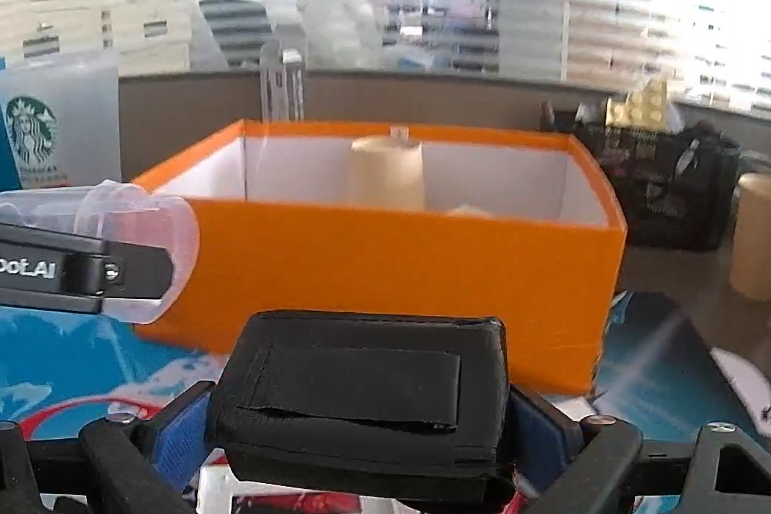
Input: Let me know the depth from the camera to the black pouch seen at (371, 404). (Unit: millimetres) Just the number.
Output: 122
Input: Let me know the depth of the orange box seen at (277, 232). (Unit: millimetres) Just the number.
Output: 278
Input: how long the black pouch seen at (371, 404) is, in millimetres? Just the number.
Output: 68
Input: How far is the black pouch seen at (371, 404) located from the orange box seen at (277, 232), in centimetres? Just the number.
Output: 16.9
